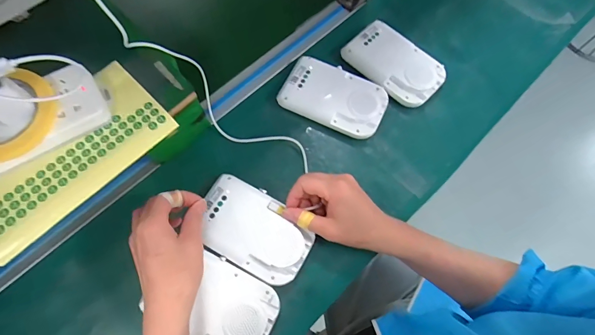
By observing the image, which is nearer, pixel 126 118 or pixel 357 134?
pixel 126 118

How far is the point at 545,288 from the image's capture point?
1.278 feet

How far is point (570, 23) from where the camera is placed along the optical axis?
558 millimetres

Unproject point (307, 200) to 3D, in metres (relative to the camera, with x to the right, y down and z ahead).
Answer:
(0.014, 0.044, 0.448)

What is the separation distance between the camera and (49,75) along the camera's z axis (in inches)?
14.46

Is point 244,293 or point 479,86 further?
point 479,86

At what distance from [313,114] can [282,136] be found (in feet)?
0.18

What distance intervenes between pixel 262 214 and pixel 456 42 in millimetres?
440

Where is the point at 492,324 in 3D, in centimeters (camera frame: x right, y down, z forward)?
(18.8, 15.2, 32.8)

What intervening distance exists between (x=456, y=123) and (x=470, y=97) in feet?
0.16

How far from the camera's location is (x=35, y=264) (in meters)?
0.43

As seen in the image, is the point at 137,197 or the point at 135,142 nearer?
the point at 135,142

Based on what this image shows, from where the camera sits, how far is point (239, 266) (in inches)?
16.80

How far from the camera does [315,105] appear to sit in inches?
19.56

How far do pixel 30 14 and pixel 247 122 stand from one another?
299 millimetres

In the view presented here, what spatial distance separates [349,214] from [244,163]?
0.18 metres

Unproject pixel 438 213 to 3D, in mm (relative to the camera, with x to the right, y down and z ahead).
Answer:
(912, 298, 2200)

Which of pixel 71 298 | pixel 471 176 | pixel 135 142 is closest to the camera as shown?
pixel 135 142

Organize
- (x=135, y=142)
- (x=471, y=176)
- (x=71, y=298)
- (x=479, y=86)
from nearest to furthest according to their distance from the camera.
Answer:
(x=135, y=142), (x=71, y=298), (x=479, y=86), (x=471, y=176)

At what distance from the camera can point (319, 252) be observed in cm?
45.0

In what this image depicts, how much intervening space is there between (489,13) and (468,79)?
15.3cm

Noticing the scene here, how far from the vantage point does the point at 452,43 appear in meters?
0.58

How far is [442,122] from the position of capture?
1.687 feet
